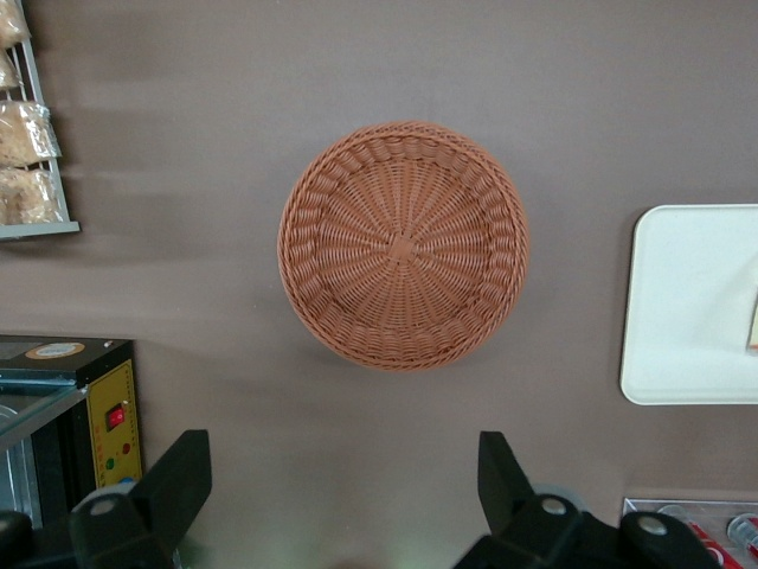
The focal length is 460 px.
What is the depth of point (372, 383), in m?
0.630
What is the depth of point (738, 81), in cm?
54.1
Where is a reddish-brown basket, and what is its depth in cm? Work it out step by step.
Pixel: (404, 237)
Edge pixels: (278, 246), (527, 246)
Span in pixels = 527 - 278 = 249 px
Actual span ≈ 28.9 cm
Distance from the camera = focal length * actual span / span in pixels = 460 * 28.9 / 249 = 53.4 cm
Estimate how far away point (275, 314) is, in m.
0.614
